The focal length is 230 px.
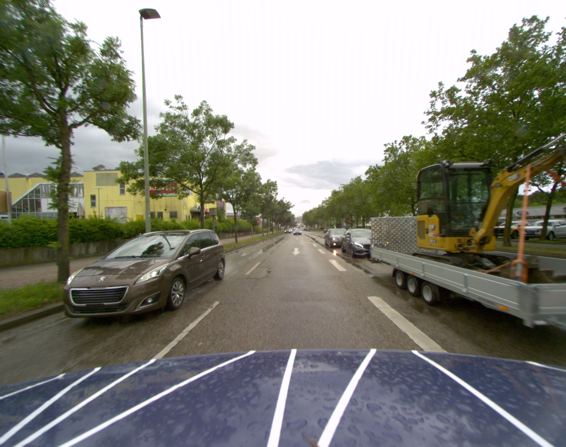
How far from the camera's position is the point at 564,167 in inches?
109

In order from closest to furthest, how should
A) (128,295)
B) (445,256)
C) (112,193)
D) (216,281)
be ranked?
(128,295)
(445,256)
(216,281)
(112,193)

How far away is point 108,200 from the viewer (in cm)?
4191

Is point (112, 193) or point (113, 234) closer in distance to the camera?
point (113, 234)

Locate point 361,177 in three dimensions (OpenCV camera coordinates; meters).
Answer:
(15.25, -8.80, 45.09)

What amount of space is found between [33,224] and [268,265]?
10.8 m

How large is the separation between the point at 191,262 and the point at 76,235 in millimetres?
11412

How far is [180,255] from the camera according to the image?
623 cm

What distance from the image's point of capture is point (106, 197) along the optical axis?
41841 millimetres

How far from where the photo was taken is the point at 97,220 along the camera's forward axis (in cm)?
1436

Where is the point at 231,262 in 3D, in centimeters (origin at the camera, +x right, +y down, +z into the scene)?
(-263, 205, 1231)

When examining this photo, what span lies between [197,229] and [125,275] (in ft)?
79.0

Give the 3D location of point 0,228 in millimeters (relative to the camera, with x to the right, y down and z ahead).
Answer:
(-11323, 227, 10040)

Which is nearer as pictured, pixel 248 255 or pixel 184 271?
pixel 184 271

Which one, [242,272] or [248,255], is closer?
[242,272]

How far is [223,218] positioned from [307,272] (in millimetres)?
35221

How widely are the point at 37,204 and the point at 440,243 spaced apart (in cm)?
6411

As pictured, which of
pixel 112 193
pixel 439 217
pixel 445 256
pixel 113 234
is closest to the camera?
pixel 445 256

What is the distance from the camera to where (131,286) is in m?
4.05

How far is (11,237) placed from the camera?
10237mm

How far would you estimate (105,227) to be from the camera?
14.6 meters

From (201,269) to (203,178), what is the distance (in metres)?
11.7

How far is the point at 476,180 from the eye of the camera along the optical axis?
4.52 metres
